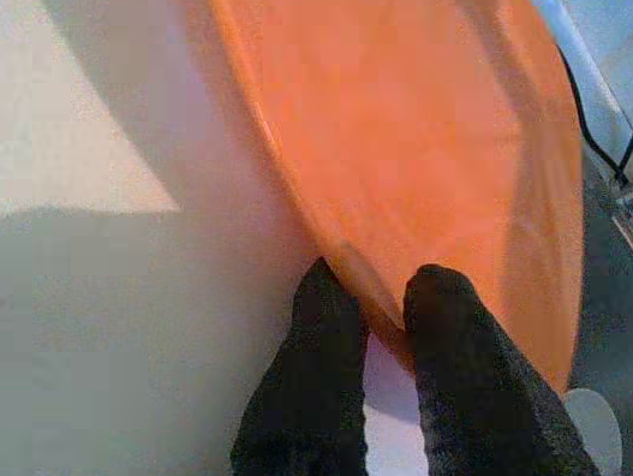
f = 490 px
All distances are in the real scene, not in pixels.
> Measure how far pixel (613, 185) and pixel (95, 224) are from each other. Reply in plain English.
About 508 millimeters, straight-line.
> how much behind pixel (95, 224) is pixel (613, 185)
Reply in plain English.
Just about 382 millimeters.
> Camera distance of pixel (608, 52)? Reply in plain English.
425 millimeters or so.
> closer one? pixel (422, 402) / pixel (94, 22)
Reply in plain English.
Going with pixel (422, 402).
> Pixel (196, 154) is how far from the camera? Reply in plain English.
About 102 millimeters.
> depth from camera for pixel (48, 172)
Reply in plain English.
The depth is 83 millimeters.
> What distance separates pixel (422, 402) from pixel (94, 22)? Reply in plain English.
Roughly 94 millimeters.
